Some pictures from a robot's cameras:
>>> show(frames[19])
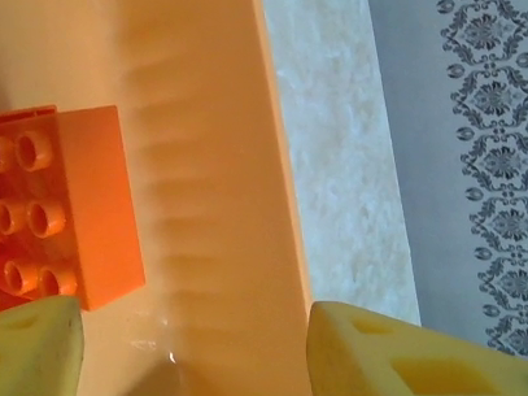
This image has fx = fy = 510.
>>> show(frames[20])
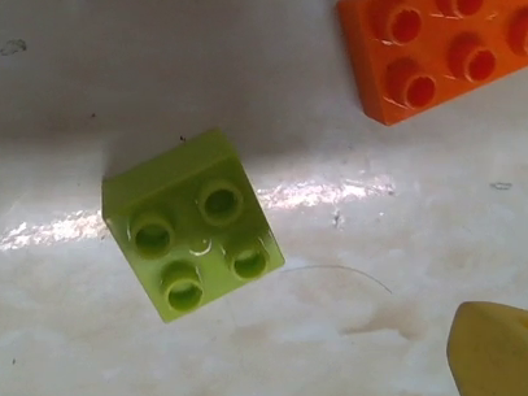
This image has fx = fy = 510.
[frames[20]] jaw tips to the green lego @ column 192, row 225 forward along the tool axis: 2.2 cm.
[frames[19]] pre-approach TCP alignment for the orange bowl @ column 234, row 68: 1.3 cm right, 1.5 cm up.
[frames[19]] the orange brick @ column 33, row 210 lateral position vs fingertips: 4.1 cm left.
